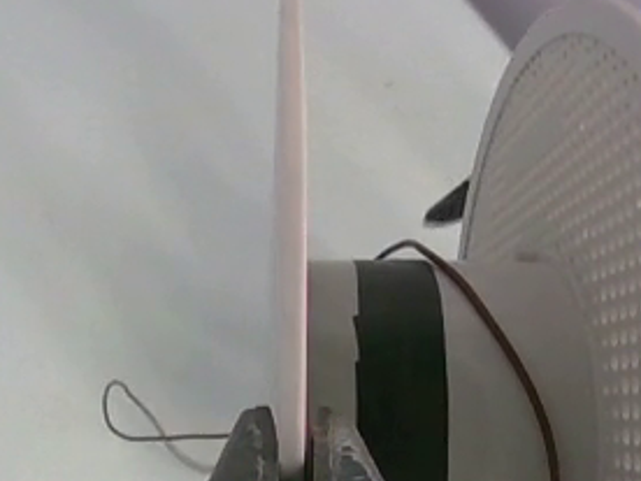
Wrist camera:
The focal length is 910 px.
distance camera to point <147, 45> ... 0.712 m
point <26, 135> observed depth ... 0.619 m
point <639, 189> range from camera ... 0.176 m
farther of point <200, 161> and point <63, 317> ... point <200, 161>
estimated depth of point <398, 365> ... 0.197 m
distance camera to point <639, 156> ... 0.177 m
